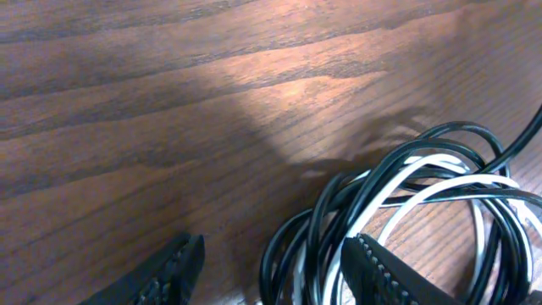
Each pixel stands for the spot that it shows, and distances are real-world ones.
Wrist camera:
- the point at (259, 82)–the point at (131, 27) distance: 5.1 cm
- viewer distance to the point at (131, 27): 9.9 cm
- 3D dist the point at (416, 67) to the point at (494, 124): 6.6 cm
- Distance (the point at (88, 158), the point at (262, 65)): 7.3 cm
- the point at (262, 65) depth estimate: 11.5 cm
